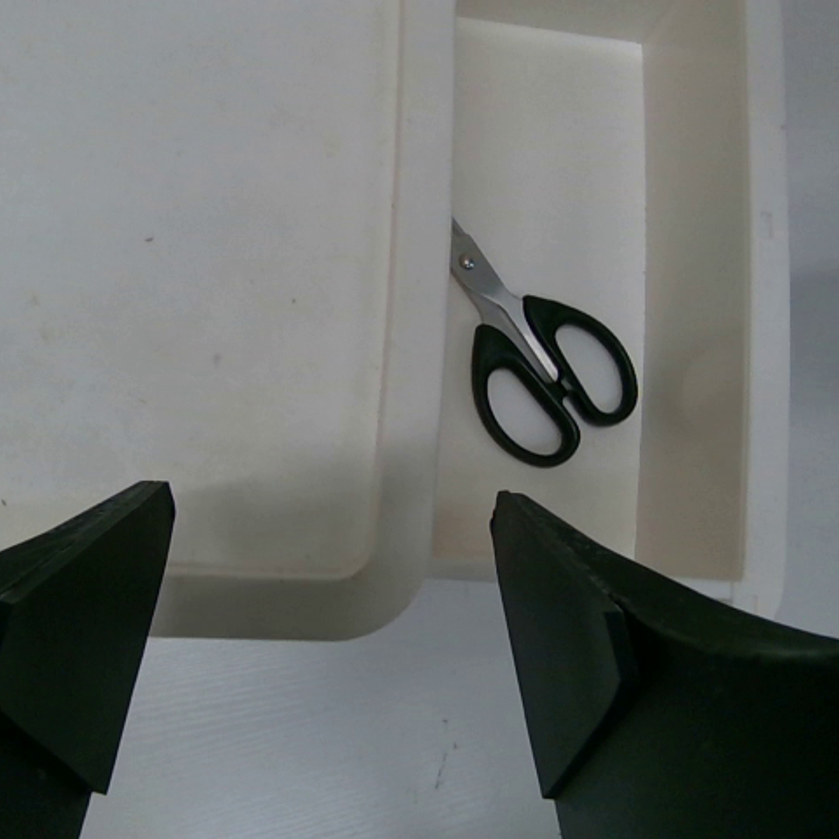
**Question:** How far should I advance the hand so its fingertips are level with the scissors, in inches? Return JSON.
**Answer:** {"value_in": 4.6}

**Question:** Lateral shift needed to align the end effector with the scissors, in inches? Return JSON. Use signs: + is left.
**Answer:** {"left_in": -2.7}

